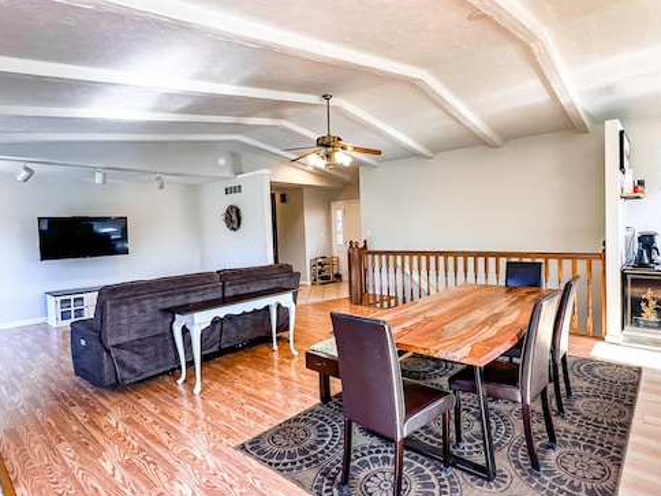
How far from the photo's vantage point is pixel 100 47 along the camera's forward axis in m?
2.84

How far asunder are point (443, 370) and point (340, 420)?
50.4 inches

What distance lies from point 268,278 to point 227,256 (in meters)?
4.07

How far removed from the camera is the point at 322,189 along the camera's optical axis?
10448 millimetres

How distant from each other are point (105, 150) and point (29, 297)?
2.77 meters

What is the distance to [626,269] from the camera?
4344 mm

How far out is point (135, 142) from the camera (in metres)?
6.04

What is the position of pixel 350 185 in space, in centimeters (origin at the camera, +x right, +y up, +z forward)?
(49, 159, 1039)

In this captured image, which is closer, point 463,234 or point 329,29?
point 329,29

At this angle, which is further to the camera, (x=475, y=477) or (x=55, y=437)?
(x=55, y=437)

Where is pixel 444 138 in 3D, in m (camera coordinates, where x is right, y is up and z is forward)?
(1.71, 1.63, 6.19)

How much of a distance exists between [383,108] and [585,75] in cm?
211

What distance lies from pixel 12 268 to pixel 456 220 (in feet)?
23.9

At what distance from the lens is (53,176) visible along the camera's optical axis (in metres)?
6.61

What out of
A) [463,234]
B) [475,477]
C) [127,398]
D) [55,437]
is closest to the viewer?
[475,477]

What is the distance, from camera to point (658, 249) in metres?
4.96

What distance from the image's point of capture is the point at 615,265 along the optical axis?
4439mm

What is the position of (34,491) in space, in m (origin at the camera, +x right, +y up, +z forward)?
(-1.61, -1.33, 2.06)

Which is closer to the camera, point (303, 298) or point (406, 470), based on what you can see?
point (406, 470)

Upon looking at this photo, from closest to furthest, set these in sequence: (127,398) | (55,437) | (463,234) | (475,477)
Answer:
(475,477) < (55,437) < (127,398) < (463,234)

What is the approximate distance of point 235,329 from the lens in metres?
4.23

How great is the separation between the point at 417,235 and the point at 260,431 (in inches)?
212

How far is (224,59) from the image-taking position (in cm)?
334
